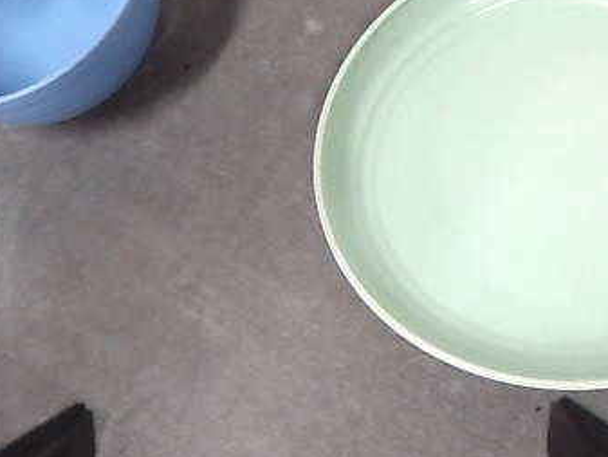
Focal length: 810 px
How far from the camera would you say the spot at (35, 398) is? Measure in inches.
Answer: It's roughly 14.6 inches from the lens.
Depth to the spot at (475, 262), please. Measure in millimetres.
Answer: Close to 331 millimetres.
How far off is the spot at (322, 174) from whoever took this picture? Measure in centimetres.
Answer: I'd estimate 34.6 centimetres.
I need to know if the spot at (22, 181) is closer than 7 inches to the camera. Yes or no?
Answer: No.
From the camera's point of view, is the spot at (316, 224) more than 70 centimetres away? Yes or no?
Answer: No.
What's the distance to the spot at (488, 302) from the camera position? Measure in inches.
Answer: The camera is 12.7 inches from the spot at (488, 302).
